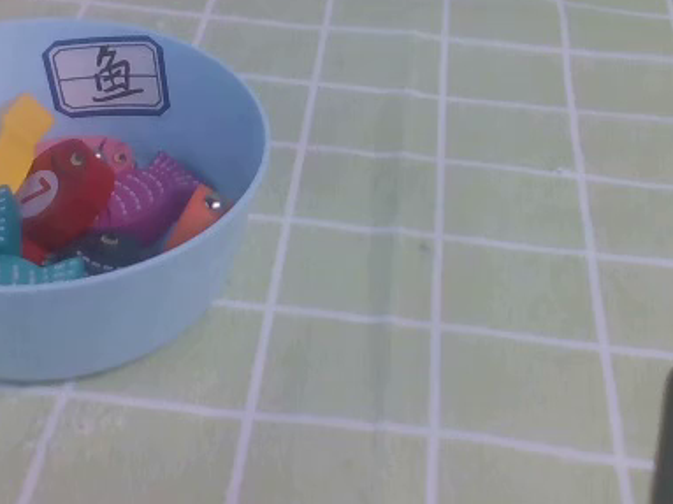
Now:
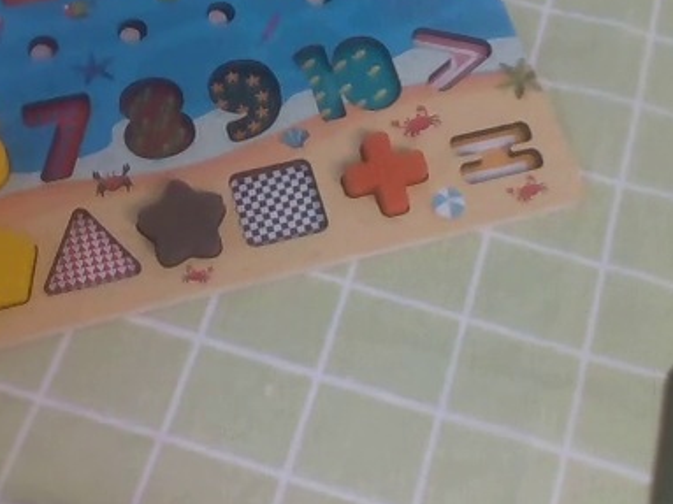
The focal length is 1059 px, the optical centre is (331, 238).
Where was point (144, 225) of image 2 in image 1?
out of view
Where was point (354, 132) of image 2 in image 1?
out of view
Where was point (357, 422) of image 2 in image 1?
[248, 35]
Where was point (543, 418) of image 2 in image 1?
[418, 25]
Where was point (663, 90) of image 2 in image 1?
out of view
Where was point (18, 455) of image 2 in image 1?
out of view
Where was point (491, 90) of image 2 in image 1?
out of view
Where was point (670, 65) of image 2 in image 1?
out of view
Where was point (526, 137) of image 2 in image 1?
out of view
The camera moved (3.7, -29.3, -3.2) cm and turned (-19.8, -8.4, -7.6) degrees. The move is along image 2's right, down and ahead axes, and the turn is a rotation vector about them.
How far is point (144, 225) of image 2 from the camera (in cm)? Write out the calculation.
In image 1: out of view, so can't triangulate
Estimated depth ≈ 43.7 cm
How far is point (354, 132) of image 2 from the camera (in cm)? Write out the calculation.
In image 1: out of view, so can't triangulate
Estimated depth ≈ 46.6 cm
